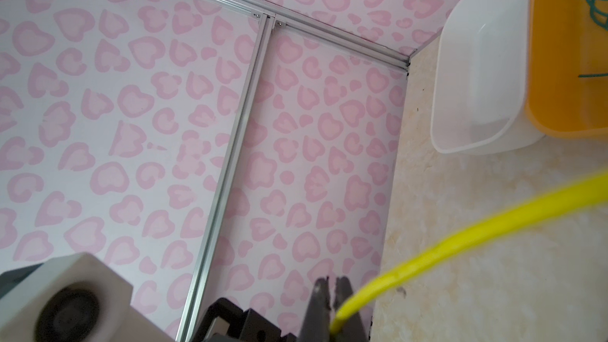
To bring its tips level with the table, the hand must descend 279 mm.
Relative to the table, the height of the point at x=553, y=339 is 0 mm.
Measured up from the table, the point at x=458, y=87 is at 26 mm.
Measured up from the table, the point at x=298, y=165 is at 223 mm.
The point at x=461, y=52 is 27 mm above the table.
